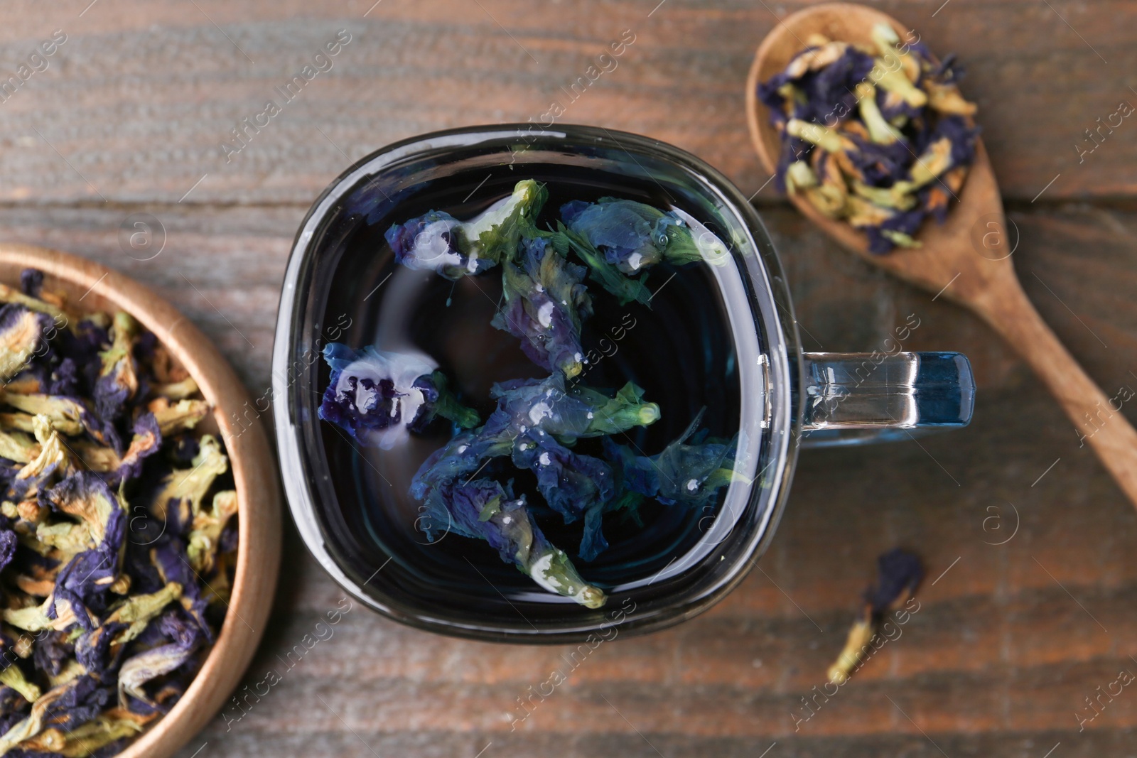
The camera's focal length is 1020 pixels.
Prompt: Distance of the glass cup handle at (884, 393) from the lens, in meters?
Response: I'd say 0.171 meters.

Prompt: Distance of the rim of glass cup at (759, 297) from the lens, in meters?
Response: I'd say 0.163 meters.

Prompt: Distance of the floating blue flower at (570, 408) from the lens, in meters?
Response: I'd say 0.152 meters.

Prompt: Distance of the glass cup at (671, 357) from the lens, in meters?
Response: I'd say 0.179 meters.

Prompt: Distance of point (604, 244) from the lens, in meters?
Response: I'd say 0.161 meters.

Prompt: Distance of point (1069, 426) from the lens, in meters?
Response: I'd say 0.246 meters.

